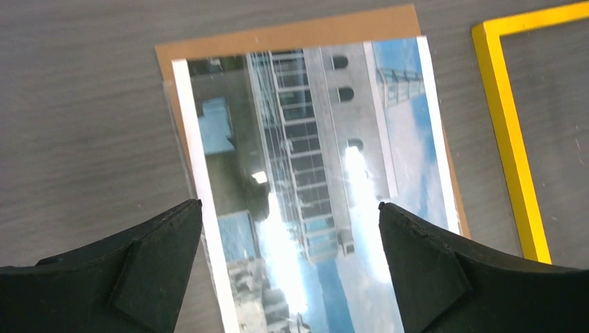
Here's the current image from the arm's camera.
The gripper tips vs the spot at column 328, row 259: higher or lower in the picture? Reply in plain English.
In the picture, the gripper tips appear higher than the spot at column 328, row 259.
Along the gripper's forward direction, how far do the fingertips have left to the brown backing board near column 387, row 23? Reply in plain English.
About 278 millimeters along the axis.
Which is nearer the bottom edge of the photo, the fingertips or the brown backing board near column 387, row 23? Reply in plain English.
The fingertips are nearer the bottom of the photo than the brown backing board near column 387, row 23.
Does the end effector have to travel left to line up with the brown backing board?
No.
